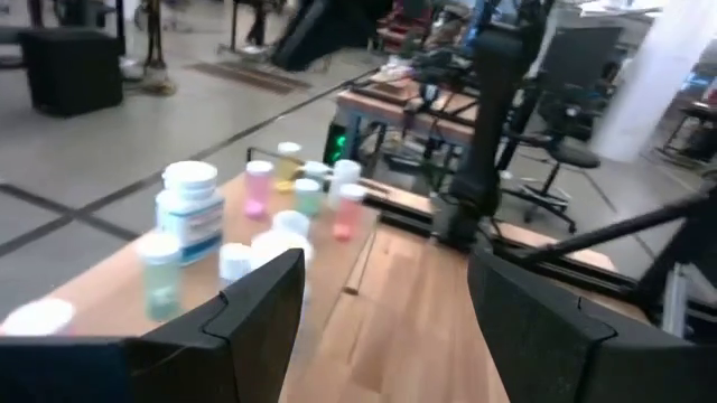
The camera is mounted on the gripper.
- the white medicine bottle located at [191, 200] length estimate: 92 millimeters.
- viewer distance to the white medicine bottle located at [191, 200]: 304 millimeters.
